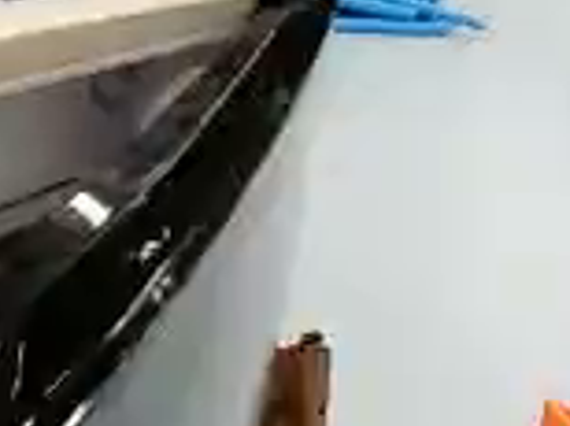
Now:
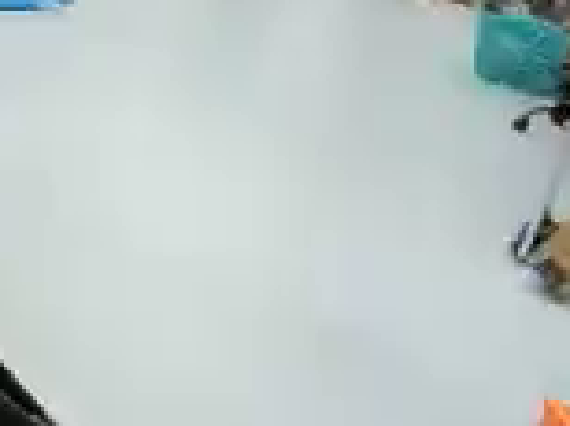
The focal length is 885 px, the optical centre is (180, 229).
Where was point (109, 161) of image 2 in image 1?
[532, 193]
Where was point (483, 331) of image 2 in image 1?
out of view
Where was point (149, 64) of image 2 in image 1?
out of view
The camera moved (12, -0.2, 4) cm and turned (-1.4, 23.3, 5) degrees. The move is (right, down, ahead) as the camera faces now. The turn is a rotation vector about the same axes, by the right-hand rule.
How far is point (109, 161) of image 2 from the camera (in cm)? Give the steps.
Match in image 1: (532, 193)
Lens distortion: small
Corrected for the turn = (532, 193) rotated by (1.4, -23.3, -5) degrees = (151, 161)
Disparity in x = 151 - 109 = 42 px
Pixels from centre = 151 - 180 = -29 px
Depth = (focal length · move right - pixels from centre · move ahead) / disparity = (885 · 12 - (-29) · 4) / 42 = (10620 - (-116)) / 42 = 10736 / 42 = 255.6 cm
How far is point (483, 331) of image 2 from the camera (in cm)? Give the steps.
Match in image 1: out of view, so can't triangulate
Depth by eye ≈ 204.3 cm
